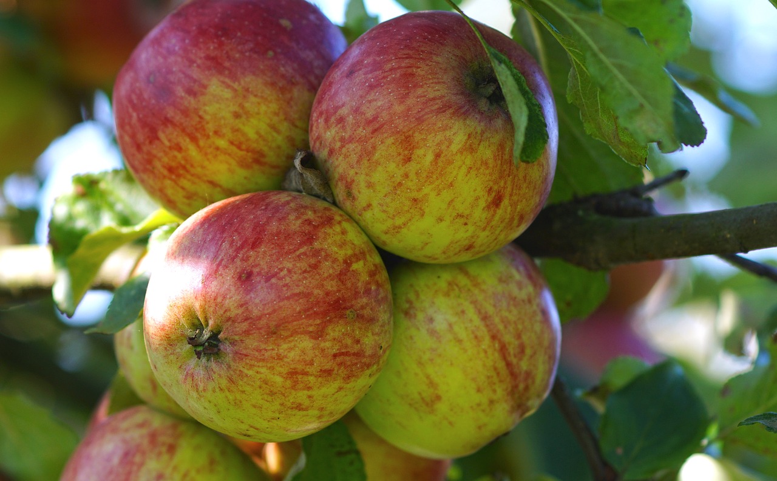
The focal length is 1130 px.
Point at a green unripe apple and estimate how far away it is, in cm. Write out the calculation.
Pixel: (465, 353)
Opposite edges: (402, 448), (529, 257)
Span in the image = sqrt((529 - 402)**2 + (448 - 257)**2) = 229 px
True span ~ 6.8 cm
Depth = focal length * true span / span in the image = 1130 * 6.8 / 229 = 33.6 cm
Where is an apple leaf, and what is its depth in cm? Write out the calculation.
Pixel: (96, 229)
Opposite edges: (53, 296), (133, 180)
Span in the image = sqrt((133 - 53)**2 + (296 - 180)**2) = 141 px
True span ~ 5.0 cm
Depth = focal length * true span / span in the image = 1130 * 5.0 / 141 = 40.1 cm
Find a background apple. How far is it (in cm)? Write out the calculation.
Pixel: (429, 139)
Opposite edges: (373, 28), (490, 252)
Span in the image = sqrt((490 - 373)**2 + (252 - 28)**2) = 253 px
True span ~ 6.9 cm
Depth = focal length * true span / span in the image = 1130 * 6.9 / 253 = 30.8 cm
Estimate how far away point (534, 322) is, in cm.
33.8
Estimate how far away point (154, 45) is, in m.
0.349
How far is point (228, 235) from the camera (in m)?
0.303
